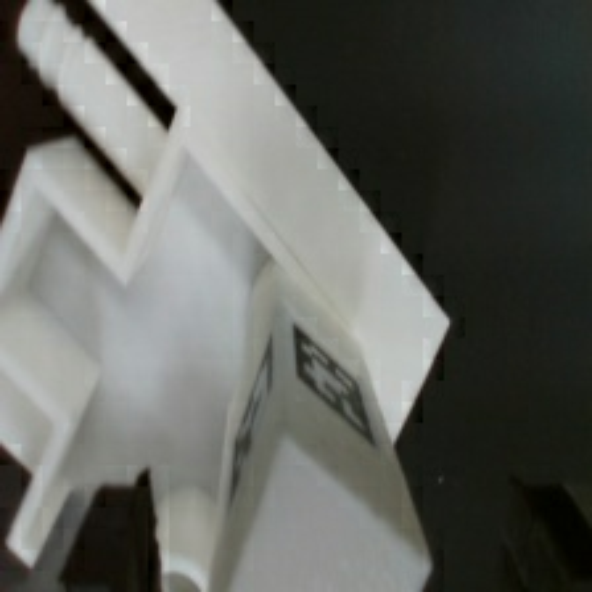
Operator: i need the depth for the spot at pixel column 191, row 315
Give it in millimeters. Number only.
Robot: 157
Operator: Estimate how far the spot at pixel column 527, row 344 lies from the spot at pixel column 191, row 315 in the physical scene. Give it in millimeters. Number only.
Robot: 134
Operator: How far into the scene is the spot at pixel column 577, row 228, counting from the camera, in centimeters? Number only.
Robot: 16.5
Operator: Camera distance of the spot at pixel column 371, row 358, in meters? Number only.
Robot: 0.136
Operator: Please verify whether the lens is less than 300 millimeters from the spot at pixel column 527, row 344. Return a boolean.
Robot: true
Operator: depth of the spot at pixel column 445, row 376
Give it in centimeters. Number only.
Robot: 17.1
